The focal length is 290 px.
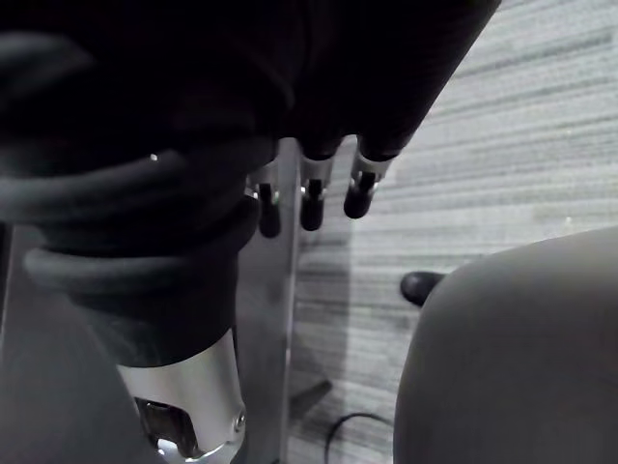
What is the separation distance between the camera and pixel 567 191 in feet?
1.55

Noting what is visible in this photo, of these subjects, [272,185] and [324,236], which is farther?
[324,236]

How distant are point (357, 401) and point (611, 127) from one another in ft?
2.16

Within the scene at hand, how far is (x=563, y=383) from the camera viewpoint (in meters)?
0.12

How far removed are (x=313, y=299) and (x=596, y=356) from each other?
22.08 inches

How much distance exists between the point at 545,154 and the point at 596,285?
19.24 inches

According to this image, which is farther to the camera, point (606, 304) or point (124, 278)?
point (606, 304)

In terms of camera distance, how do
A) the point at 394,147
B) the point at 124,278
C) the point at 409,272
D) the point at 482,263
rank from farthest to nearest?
1. the point at 409,272
2. the point at 482,263
3. the point at 394,147
4. the point at 124,278

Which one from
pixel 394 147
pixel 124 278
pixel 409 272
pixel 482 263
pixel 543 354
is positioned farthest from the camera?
pixel 409 272

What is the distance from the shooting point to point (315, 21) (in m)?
0.06

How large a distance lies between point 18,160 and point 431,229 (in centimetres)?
60.7

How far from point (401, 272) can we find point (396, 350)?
0.16 m

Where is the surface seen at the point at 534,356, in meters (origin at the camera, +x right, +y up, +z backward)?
(0.109, -0.054, -0.133)

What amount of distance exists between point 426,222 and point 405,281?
12.5 cm

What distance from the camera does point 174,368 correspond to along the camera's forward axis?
71 mm

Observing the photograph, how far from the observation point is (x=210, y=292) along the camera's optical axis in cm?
6.8

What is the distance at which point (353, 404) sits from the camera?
60.2 cm

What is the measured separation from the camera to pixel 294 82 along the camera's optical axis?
66 millimetres

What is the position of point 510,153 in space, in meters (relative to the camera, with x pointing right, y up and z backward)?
(0.375, 0.156, -0.517)

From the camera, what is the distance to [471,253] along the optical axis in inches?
21.13

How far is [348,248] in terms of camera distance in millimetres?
645

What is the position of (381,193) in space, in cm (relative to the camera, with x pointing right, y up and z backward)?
(17.3, 10.1, -62.1)

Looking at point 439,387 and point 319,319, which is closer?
point 439,387
